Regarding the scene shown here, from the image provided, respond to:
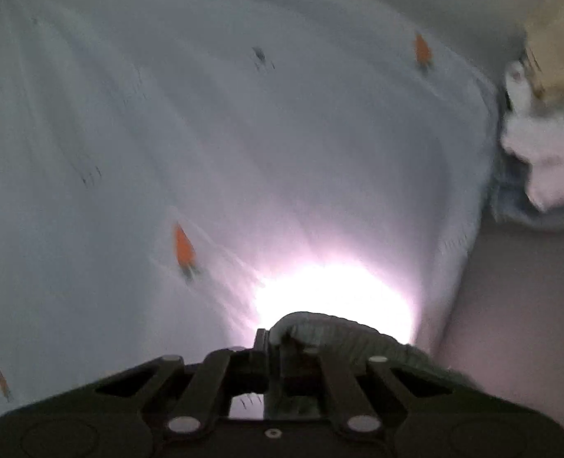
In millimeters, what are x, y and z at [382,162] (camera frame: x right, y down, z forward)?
(133, -91, 384)

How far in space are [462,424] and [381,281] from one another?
1.145ft

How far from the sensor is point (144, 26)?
36.4cm

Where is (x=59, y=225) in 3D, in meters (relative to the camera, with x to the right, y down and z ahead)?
(-0.319, -0.013, 0.352)

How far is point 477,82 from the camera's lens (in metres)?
0.396

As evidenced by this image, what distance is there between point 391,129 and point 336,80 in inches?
3.98

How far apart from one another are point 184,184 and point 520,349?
17.99 inches

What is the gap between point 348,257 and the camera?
37.2cm

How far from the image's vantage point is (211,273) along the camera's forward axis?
360mm

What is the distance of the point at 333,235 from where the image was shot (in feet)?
1.216

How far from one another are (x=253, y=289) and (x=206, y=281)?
2.34 inches

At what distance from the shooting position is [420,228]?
1.301ft

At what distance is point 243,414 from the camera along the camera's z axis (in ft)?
1.140

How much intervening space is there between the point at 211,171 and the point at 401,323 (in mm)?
328

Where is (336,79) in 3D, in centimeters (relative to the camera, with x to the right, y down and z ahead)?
(7.6, -21.0, 38.2)

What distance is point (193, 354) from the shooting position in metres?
0.356

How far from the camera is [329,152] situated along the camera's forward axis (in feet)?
1.232

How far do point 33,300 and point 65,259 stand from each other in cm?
10.4
